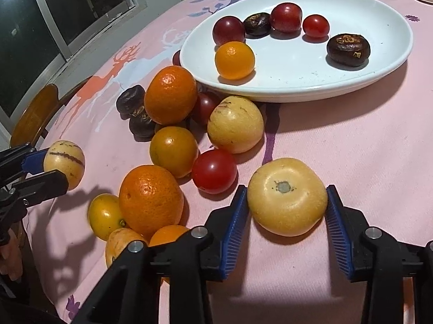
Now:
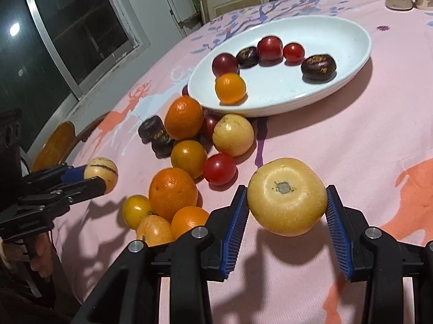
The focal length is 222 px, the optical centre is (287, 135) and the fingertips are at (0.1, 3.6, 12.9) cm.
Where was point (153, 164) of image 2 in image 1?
[130, 148]
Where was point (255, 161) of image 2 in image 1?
[263, 162]
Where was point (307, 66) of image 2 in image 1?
[336, 46]
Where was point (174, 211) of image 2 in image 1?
[151, 230]
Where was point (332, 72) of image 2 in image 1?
[366, 58]
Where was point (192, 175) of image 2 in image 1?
[177, 175]
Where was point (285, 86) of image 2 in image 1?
[305, 67]
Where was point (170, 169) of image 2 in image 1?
[148, 168]
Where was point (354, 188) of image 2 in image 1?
[392, 218]
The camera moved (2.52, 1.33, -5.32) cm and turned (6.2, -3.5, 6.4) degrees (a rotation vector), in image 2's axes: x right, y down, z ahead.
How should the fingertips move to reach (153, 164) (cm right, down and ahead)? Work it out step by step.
In image 1: (130, 148)
Lens distortion: significant, but it mostly cancels in the depth
Without the rotation = (130, 148) rotated by (-6.2, 3.5, -6.4) degrees = (151, 188)
Disparity in y = 188 − 164 = 24 px
Pixels from centre = 188 − 135 = 53 px
Depth = (focal length × move down − pixels from centre × move ahead) / disparity = (222 × 1.33 − 53 × (-5.32)) / 24 = (295.26 − (-281.96)) / 24 = 577.22 / 24 = 24.1 cm
Right of the camera ≈ -16.9 cm
Down from the camera ≈ 3.6 cm
Offset = (right, down, depth) − fingertips = (-16.9, 3.6, 24.1) − (0.1, 3.6, 12.9) = (-17.0, 0.0, 11.2) cm
Would the fingertips close on that exact spot? no
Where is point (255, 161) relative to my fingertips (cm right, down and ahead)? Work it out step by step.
In image 1: (263, 162)
Lens distortion: small
Without the rotation = (263, 162) rotated by (-6.2, 3.5, -6.4) degrees = (281, 188)
Disparity in y = 188 − 161 = 27 px
Pixels from centre = 188 − 135 = 53 px
Depth = (focal length × move down − pixels from centre × move ahead) / disparity = (222 × 1.33 − 53 × (-5.32)) / 27 = (295.26 − (-281.96)) / 27 = 577.22 / 27 = 21.4 cm
Right of the camera = (x − centre x) × depth / focal length = (255 − 287) × 21.4 / 222 = -3.1 cm
Down from the camera = (y − centre y) × depth / focal length = (161 − 135) × 21.4 / 222 = 2.5 cm
Offset = (right, down, depth) − fingertips = (-3.1, 2.5, 21.4) − (0.1, 3.6, 12.9) = (-3.2, -1.1, 8.5) cm
Would the fingertips close on that exact spot? no
